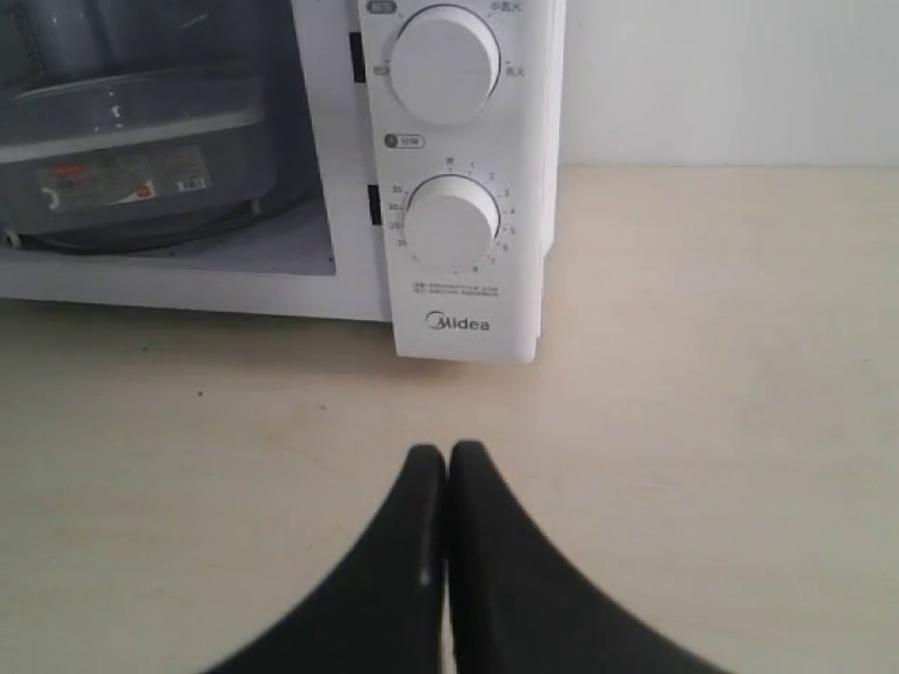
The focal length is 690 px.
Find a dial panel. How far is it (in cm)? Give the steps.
Location: (458, 211)
Edge pixels: (450, 176), (450, 271)
Apparent span = 271 - 176 = 95 px
Physical span: about 4.8 cm
Depth = focal length * physical span / apparent span = 690 * 4.8 / 95 = 34.9 cm
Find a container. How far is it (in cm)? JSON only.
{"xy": [134, 148], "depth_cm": 43.1}
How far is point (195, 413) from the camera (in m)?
0.399
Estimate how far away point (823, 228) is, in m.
0.544
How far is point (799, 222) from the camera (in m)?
0.552
